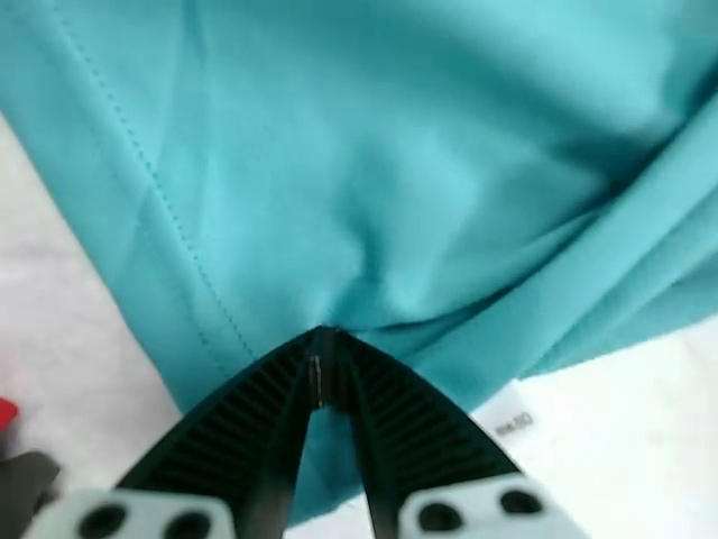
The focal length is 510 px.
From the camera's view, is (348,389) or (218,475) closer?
(218,475)

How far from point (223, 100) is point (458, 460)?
0.093 m

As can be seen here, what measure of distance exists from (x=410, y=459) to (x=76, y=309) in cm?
8.9

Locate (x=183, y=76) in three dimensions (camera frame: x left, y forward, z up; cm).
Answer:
(4.0, 11.7, 4.4)

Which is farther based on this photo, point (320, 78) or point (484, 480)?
point (320, 78)

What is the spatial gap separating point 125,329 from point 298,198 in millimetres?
54

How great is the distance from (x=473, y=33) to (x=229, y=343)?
0.094 metres

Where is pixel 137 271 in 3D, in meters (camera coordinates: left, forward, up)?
(0.054, 0.123, -0.001)

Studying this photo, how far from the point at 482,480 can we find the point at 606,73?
0.096 m

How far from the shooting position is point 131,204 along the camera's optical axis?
121mm

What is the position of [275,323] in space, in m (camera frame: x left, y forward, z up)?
(0.022, 0.131, -0.015)

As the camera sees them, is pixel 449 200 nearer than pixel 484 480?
No

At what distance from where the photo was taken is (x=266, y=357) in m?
0.114

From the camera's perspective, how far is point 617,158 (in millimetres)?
130

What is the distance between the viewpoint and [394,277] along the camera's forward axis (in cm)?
13.0

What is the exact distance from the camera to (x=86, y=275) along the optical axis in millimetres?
122

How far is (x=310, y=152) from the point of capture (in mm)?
124

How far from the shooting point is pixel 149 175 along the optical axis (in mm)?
120

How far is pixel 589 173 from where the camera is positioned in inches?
5.20

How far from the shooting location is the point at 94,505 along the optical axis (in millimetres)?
72
